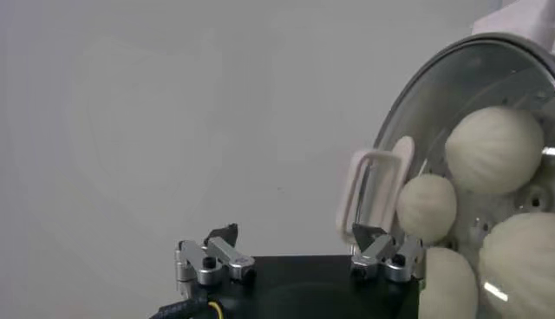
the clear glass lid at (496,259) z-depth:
18.3 centimetres
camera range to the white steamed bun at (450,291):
25.1 centimetres
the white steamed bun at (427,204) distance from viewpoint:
30.4 centimetres
